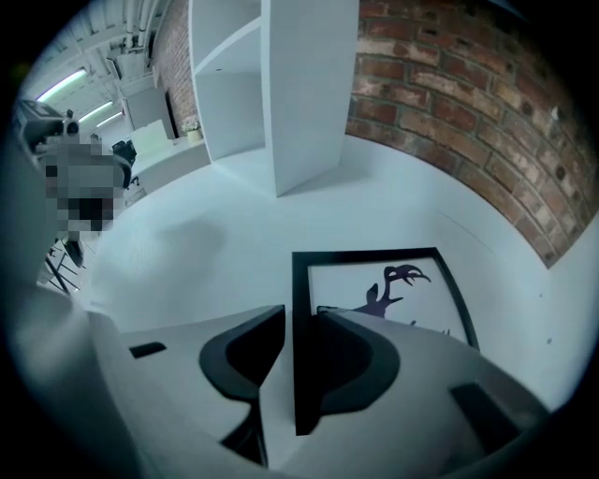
Of the two, the spot at x=261, y=297 and the spot at x=389, y=136, the one nearest the camera is the spot at x=261, y=297.
The spot at x=341, y=263 sits 15.0 cm from the camera.
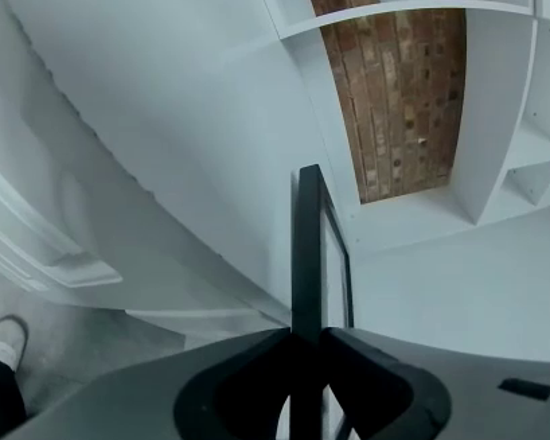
Of the two, the spot at x=398, y=39 and the spot at x=379, y=86, the one nearest the camera is the spot at x=398, y=39.
The spot at x=425, y=82 sits 48.3 cm from the camera.
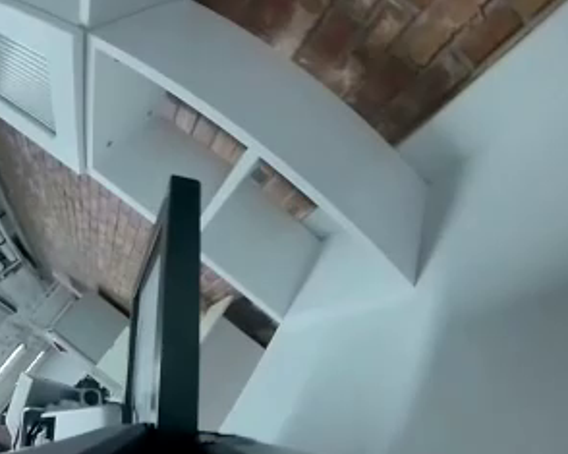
Of the two, the spot at x=321, y=234 and the spot at x=182, y=369, the one nearest the camera is the spot at x=182, y=369.
The spot at x=39, y=313 sits 223.6 cm from the camera.
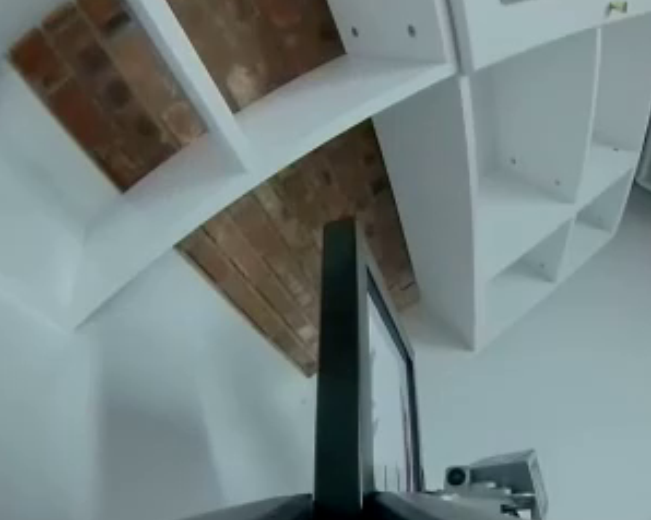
Of the two, the spot at x=252, y=237 and the spot at x=438, y=210, the one nearest the camera is the spot at x=438, y=210.
The spot at x=127, y=77 sits 45.5 cm from the camera.
